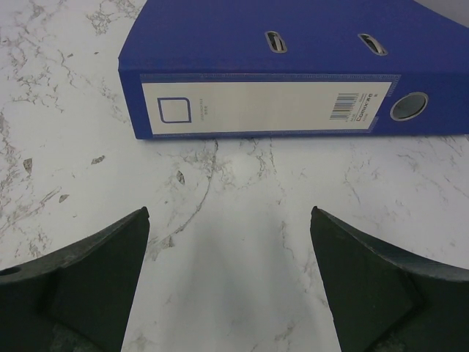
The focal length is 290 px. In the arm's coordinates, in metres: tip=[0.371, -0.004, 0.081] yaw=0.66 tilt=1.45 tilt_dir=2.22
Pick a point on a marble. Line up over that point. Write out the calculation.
Marble: pixel (230, 282)
Where the gripper would land: (225, 258)
Gap right in the picture ≈ 0.004 m
Gap up in the picture ≈ -0.017 m
Picture right, in the arm's axes = (cos(yaw), sin(yaw)) = (cos(0.66), sin(0.66)) = (0.790, 0.613)
Picture up, in the arm's axes = (-sin(yaw), cos(yaw)) = (-0.613, 0.790)
Move = gap right × picture right + gap up × picture up = 0.004 × (0.790, 0.613) + (-0.017) × (-0.613, 0.790) = (0.014, -0.011) m
Goal = tip + move = (0.371, -0.004) + (0.014, -0.011) = (0.385, -0.015) m
Distance to move = √(0.014² + (-0.011)²) = 0.018 m
Lined up already (within 0.02 m)? 0.018 < 0.02, so yes
